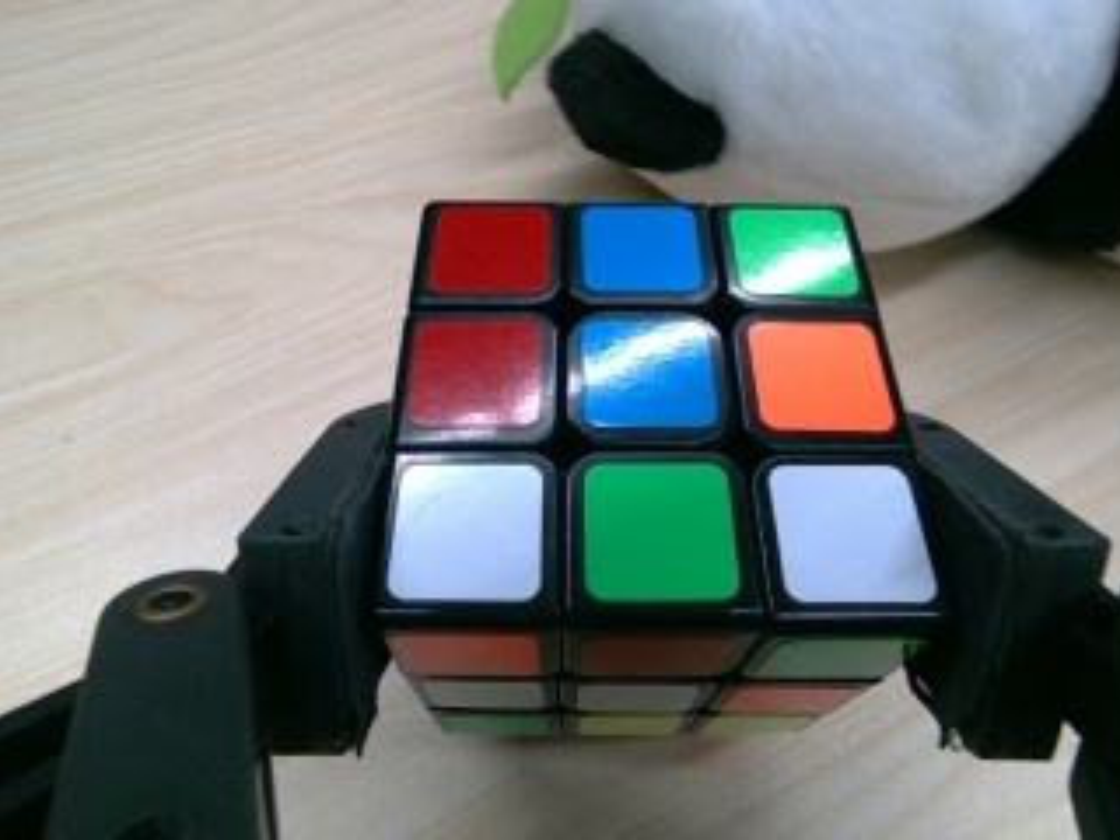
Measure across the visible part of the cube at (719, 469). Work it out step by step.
Physical size ~ 5.2 cm
Opposite edges: (393, 469), (911, 469)
Size in the image = 911 - 393 = 518 px
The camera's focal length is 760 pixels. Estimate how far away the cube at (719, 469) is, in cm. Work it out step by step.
Distance from the camera = focal length * physical size / size in the image = 760 * 5.2 / 518 = 7.6 cm
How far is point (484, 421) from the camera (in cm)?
7.9
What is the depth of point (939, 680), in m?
0.077
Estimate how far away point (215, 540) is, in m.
0.153
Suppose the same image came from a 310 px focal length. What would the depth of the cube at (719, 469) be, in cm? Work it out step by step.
Distance from the camera = focal length * physical size / size in the image = 310 * 5.2 / 518 = 3.1 cm
